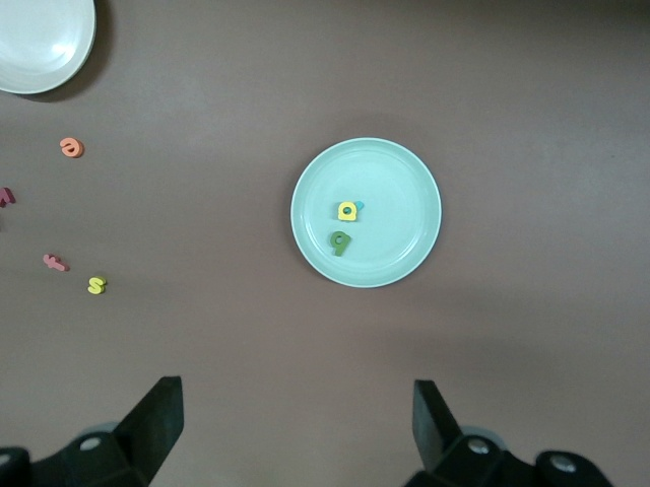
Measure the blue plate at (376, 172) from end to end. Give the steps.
Actual size ≈ 19.9 cm
Endpoints: (313, 266), (419, 159)
Size in the image = sqrt((419 - 313)^2 + (266 - 159)^2) = 151 px
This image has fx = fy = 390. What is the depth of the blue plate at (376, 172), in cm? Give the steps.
Depth = focal length * actual size / size in the image = 390 * 19.9 / 151 = 51.4 cm
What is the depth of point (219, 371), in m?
0.588
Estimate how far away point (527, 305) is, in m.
0.560
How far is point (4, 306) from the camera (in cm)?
57.9
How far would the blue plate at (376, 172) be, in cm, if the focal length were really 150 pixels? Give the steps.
Depth = focal length * actual size / size in the image = 150 * 19.9 / 151 = 19.8 cm
